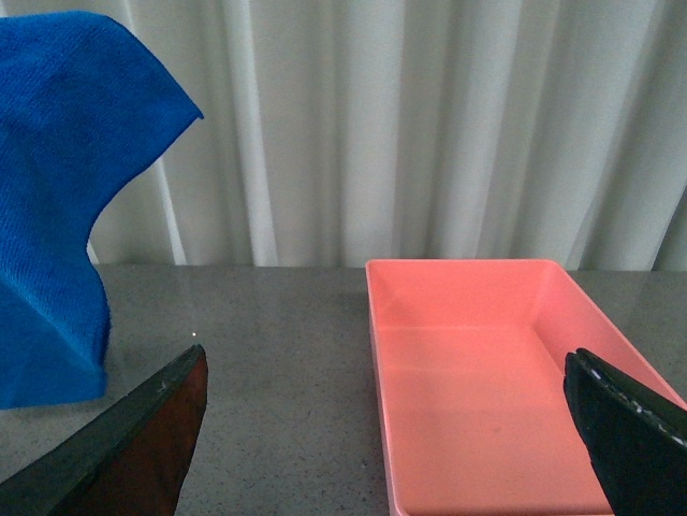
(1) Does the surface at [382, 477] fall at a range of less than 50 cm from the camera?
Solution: yes
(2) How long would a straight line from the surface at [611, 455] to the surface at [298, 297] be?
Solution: 57.6 cm
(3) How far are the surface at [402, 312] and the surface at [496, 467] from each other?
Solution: 22.5 cm
